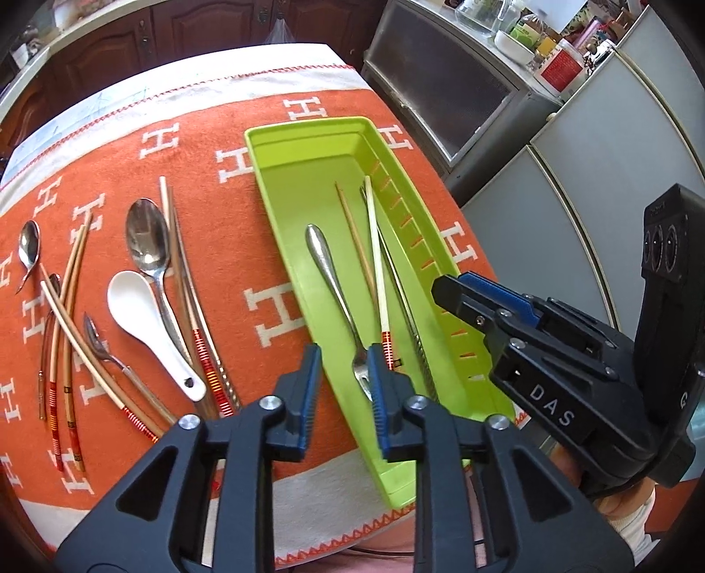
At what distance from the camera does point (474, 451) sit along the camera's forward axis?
0.203 feet

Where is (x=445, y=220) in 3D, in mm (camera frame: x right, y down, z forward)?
(106, -60, 268)

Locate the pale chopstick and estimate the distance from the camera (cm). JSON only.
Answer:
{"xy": [375, 261], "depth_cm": 22.1}

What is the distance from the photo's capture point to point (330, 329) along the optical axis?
199mm

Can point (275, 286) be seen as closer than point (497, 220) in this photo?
Yes

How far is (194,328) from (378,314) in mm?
141

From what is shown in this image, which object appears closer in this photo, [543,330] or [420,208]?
[543,330]

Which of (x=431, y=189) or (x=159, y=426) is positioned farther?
(x=431, y=189)

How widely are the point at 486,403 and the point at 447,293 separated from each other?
0.121 meters

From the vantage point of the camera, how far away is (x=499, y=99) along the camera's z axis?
44.4cm

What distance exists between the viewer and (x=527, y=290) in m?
0.559

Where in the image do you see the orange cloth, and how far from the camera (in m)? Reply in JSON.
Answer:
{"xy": [274, 309], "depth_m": 0.196}

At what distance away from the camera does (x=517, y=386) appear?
0.077m

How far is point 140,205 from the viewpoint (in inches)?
6.59

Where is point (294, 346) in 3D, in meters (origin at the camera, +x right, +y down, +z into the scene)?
(-0.036, 0.050, 0.190)

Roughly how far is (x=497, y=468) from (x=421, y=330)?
169 millimetres

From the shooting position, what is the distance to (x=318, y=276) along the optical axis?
210 millimetres

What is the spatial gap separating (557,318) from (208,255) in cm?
24.8

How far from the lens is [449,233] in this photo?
0.263 metres

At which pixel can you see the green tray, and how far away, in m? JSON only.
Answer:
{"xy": [309, 146], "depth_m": 0.232}
